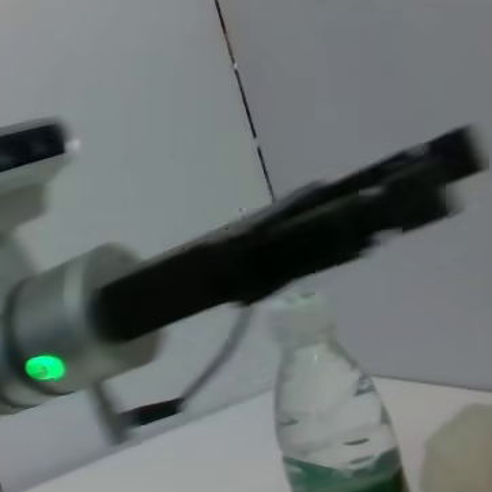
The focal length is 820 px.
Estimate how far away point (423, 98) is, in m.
0.724
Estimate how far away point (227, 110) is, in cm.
98.7
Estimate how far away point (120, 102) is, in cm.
94.6
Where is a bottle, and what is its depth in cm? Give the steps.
Position in the image: (336, 434)
Edge pixels: (280, 445), (387, 416)
Apparent size = sqrt((387 - 280)^2 + (445 - 416)^2) = 111 px
Physical size: about 5.7 cm
Depth = focal length * physical size / apparent size = 820 * 5.7 / 111 = 42.1 cm
